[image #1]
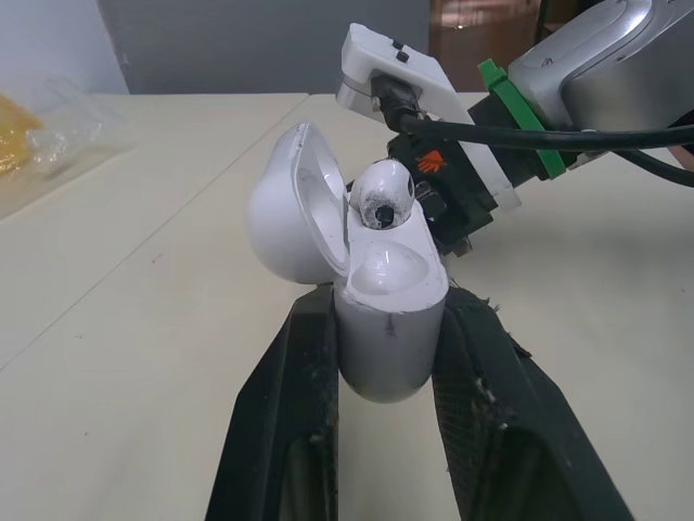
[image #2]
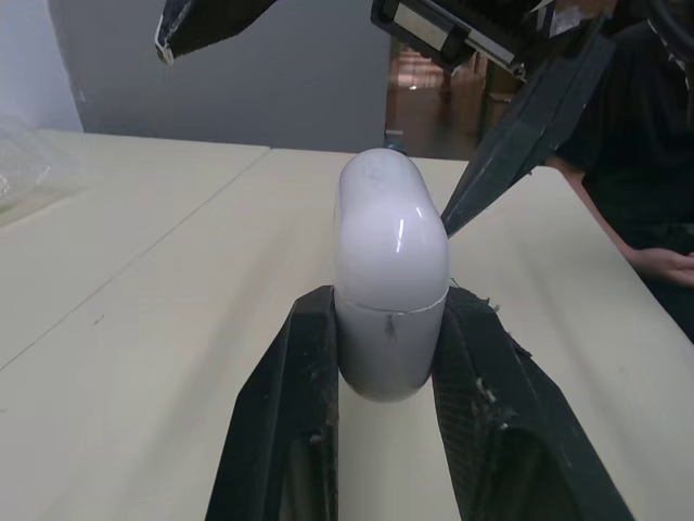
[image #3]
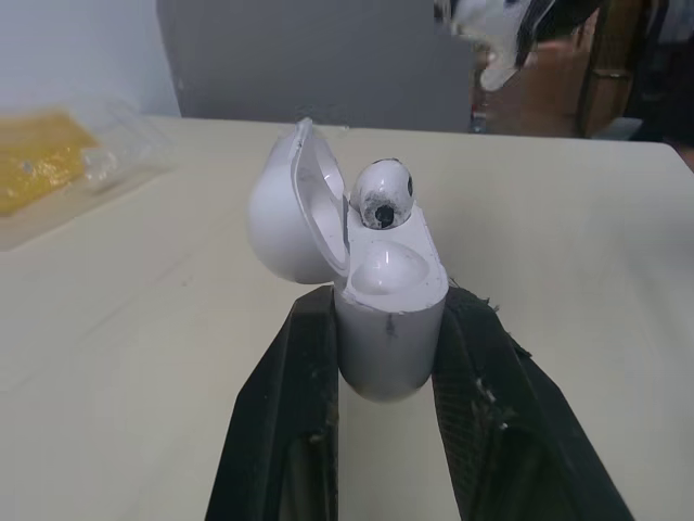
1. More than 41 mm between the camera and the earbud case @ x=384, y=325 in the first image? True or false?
True
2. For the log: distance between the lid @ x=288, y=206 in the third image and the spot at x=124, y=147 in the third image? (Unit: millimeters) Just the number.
504
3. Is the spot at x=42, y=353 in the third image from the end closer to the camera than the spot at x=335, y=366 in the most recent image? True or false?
False
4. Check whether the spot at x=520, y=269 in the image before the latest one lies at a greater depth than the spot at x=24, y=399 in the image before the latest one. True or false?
True
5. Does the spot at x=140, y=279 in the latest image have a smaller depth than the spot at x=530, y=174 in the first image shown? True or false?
False
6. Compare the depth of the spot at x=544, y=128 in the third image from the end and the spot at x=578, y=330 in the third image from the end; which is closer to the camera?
spot at x=544, y=128 in the third image from the end
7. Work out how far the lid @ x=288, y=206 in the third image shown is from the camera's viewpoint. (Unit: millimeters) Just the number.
72
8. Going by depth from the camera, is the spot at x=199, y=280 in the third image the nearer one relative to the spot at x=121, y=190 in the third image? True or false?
True
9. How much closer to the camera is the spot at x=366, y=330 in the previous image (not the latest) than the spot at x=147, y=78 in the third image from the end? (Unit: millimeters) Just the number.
732
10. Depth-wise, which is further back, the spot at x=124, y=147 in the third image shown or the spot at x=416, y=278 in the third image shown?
spot at x=124, y=147 in the third image shown
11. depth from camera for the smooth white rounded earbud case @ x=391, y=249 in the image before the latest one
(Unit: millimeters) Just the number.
70
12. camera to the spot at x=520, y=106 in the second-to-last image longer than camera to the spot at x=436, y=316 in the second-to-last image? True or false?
True
